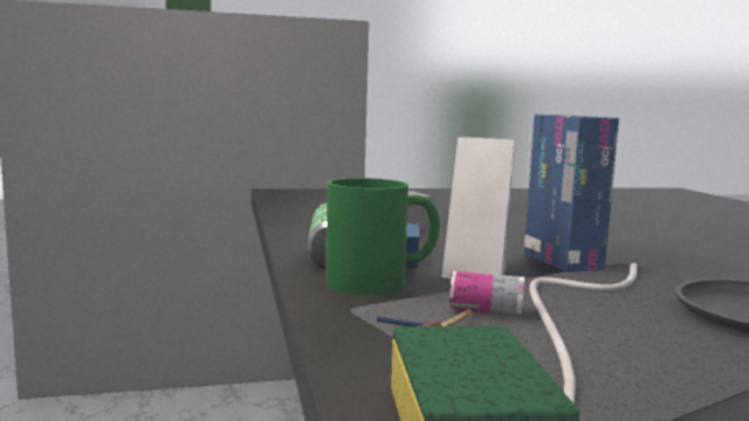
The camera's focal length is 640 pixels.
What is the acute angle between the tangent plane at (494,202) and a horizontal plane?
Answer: 67°
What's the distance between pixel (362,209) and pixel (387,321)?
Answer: 11.1 cm
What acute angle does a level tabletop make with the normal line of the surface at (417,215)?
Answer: 0°
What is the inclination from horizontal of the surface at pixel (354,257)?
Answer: 90°
